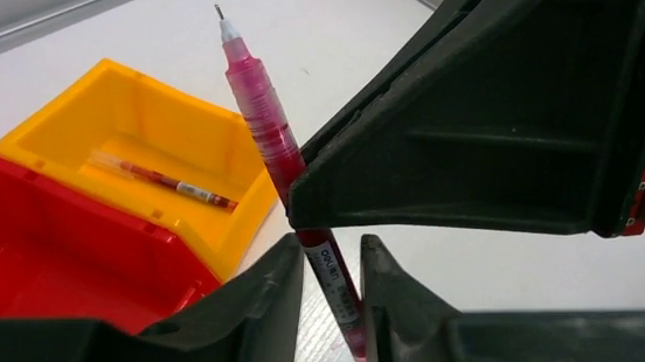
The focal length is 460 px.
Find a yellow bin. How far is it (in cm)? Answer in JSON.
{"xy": [117, 111], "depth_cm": 40.2}
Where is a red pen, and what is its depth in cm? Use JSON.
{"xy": [247, 76], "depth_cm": 10.6}
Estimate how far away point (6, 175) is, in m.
0.299
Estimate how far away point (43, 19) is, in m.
0.500
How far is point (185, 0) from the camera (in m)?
0.566
